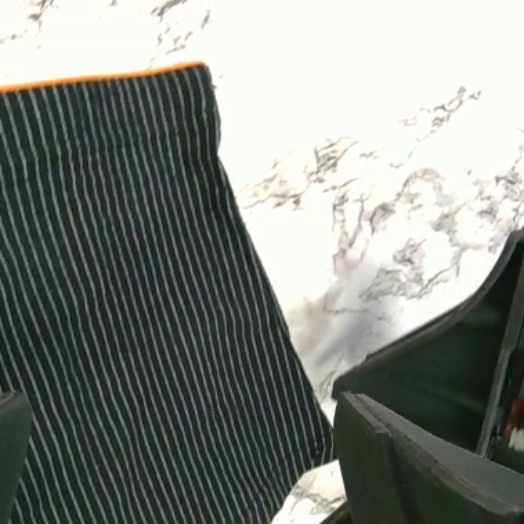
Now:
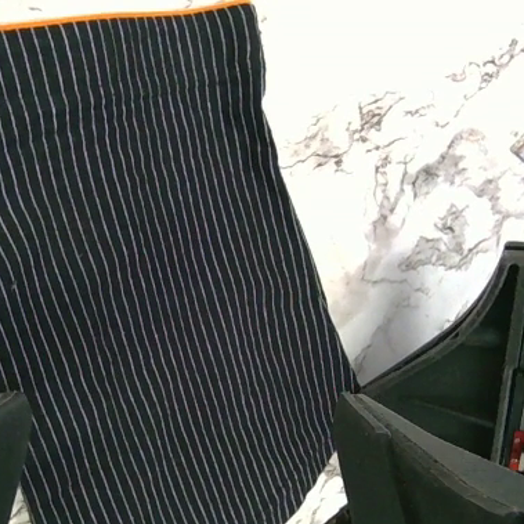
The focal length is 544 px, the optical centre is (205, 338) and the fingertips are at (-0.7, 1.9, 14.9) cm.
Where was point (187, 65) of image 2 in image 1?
[148, 119]
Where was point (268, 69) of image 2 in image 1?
[222, 121]
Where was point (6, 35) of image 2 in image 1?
out of view
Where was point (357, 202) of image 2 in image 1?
[318, 237]
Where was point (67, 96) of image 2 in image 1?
[36, 148]
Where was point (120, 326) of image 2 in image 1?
[89, 356]
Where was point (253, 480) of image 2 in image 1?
[219, 502]
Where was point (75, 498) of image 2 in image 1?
[46, 518]
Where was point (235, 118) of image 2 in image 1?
[194, 164]
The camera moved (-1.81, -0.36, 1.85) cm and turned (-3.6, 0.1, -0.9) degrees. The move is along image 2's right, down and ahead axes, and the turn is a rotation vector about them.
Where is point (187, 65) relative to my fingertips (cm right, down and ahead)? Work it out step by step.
Match in image 1: (148, 119)
Lens distortion: small
Corrected for the turn = (148, 119) rotated by (3.6, -0.1, 0.9) degrees = (149, 77)
Parallax in x = 149 - 187 = -38 px
Pixels from centre = 149 - 205 = -56 px
Depth = (focal length * move right - pixels from centre * move ahead) / parallax = (544 * (-1.81) - (-56) * 1.85) / (-38) = (-984.64 - (-103.6)) / (-38) = -881.04 / (-38) = 23.2 cm
Right of the camera ~ -0.8 cm
Down from the camera ~ -11.8 cm
Offset = (right, down, depth) - fingertips = (-0.8, -11.8, 23.2) - (-0.7, 1.9, 14.9) = (-0.1, -13.7, 8.3) cm
Between the fingers? no
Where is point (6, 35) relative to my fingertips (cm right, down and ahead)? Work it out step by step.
Match in image 1: out of view, so can't triangulate
Depth by eye ~ 19.2 cm
Right of the camera ~ -7.1 cm
Down from the camera ~ -10.9 cm
Offset = (right, down, depth) - fingertips = (-7.1, -10.9, 19.2) - (-0.7, 1.9, 14.9) = (-6.4, -12.8, 4.3) cm
Between the fingers? no
